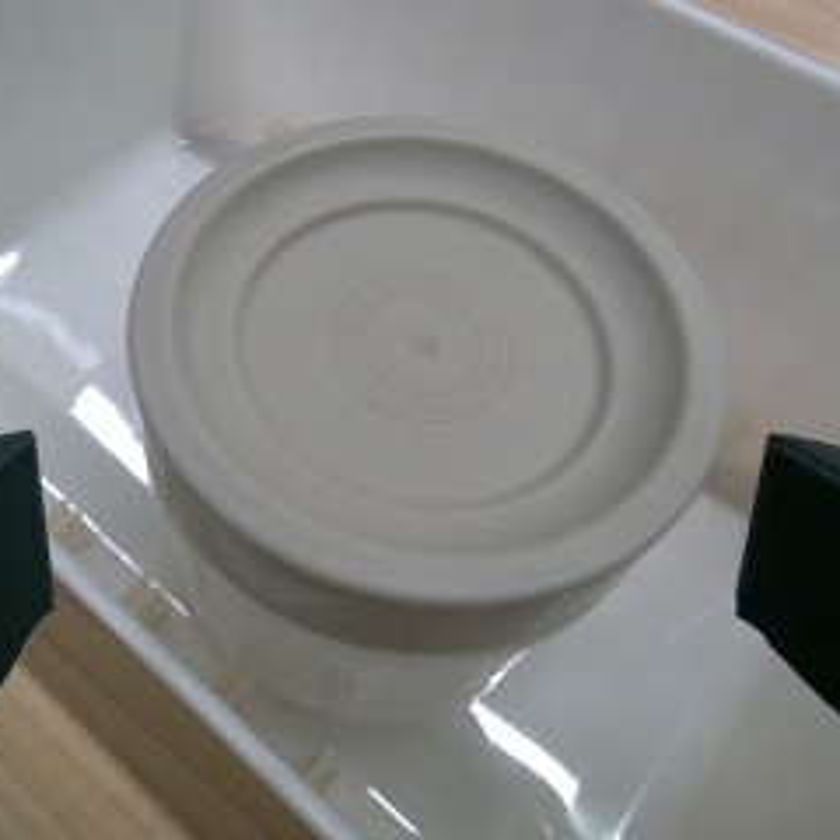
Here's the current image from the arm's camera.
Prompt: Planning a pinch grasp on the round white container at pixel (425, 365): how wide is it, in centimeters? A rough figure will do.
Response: Roughly 7 cm.

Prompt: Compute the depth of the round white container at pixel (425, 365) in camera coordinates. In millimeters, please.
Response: It's roughly 104 mm from the lens.

